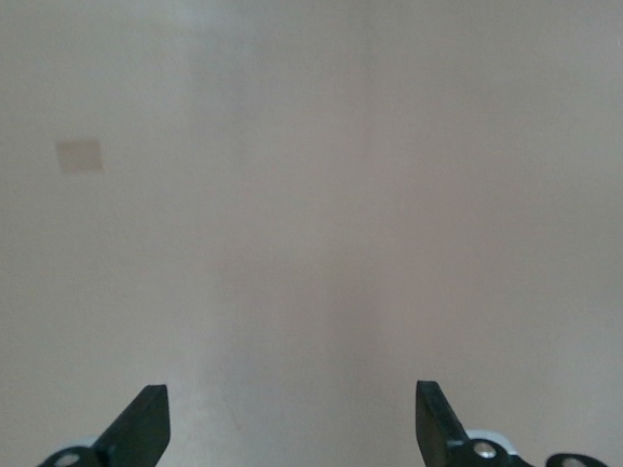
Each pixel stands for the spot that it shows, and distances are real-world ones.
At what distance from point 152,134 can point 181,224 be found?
7.2 centimetres

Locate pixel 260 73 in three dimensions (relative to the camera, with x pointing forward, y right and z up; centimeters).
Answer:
(32.7, -4.0, 12.5)

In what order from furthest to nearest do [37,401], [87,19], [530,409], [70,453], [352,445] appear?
[530,409] → [352,445] → [37,401] → [87,19] → [70,453]

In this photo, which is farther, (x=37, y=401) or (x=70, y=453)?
(x=37, y=401)

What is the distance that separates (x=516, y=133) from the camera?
1.212ft

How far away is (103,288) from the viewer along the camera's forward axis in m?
0.326

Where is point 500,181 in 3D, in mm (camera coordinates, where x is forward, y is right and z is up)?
(372, 170, 47)

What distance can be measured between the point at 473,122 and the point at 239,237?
0.738 feet

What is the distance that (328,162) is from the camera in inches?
13.54

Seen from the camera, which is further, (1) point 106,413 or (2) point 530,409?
(2) point 530,409

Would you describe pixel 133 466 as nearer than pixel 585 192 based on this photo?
Yes

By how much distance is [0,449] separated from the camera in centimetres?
32.8

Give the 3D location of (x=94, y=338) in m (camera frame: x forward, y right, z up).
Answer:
(0.330, -0.170, -0.082)

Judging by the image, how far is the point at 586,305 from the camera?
0.405 m

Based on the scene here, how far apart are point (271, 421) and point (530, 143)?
0.338 metres

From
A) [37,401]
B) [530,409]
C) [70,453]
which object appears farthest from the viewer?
[530,409]

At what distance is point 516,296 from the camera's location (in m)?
0.390

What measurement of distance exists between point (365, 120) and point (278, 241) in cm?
12.3

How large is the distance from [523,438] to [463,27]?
1.292 feet

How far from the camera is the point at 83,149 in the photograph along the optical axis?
1.023ft

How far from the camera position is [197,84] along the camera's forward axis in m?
0.320

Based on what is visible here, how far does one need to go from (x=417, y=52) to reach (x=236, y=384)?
12.49 inches

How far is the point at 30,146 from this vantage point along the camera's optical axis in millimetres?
306
